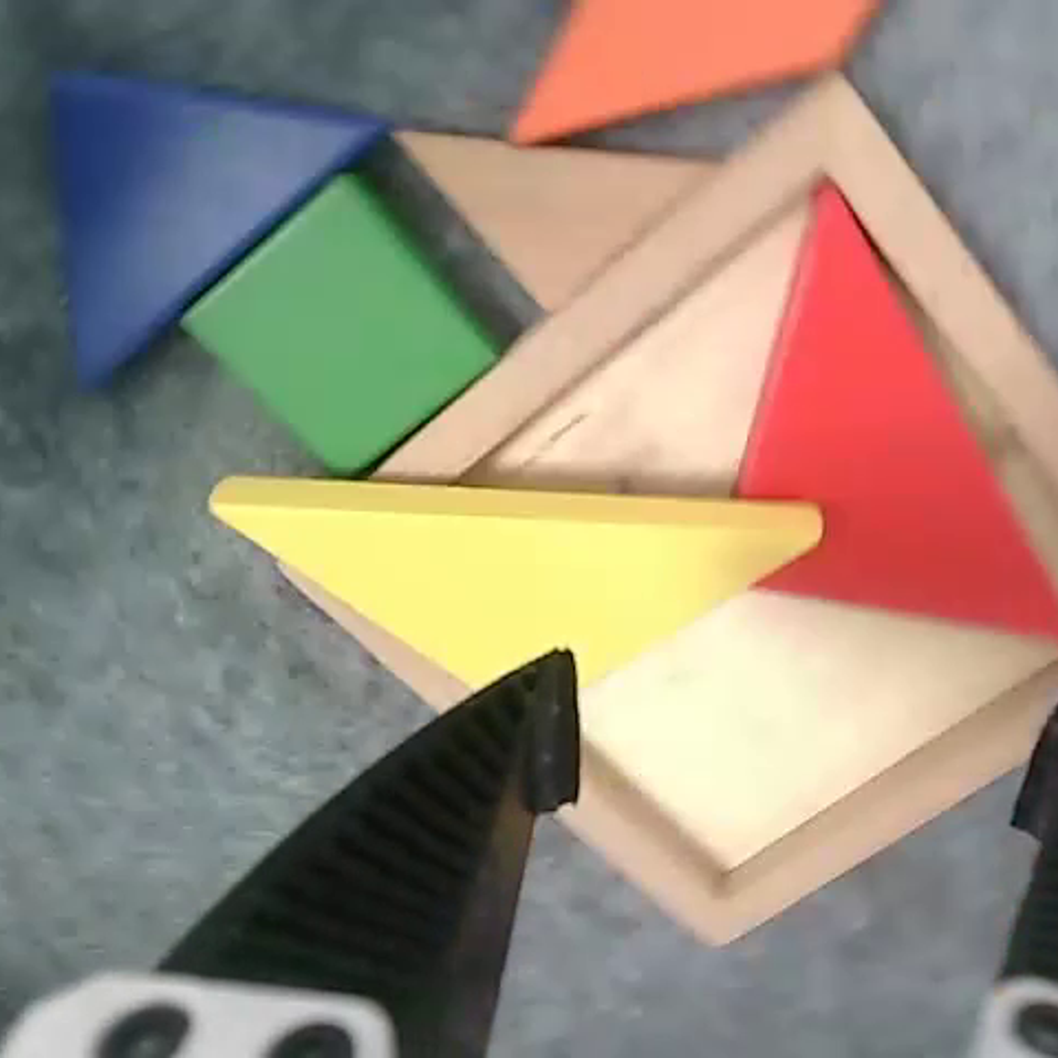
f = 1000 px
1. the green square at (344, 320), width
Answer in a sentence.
To fit around the green square at (344, 320), the fingers should spread 3.8 centimeters.
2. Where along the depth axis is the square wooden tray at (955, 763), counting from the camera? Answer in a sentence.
The distance from the camera to the square wooden tray at (955, 763) is 19.9 centimeters.
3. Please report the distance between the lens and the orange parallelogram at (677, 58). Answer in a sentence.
In camera coordinates, the orange parallelogram at (677, 58) has a depth of 15.1 centimeters.
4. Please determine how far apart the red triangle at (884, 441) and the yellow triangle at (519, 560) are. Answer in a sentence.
The red triangle at (884, 441) and the yellow triangle at (519, 560) sit about 6.7 centimeters from each other.
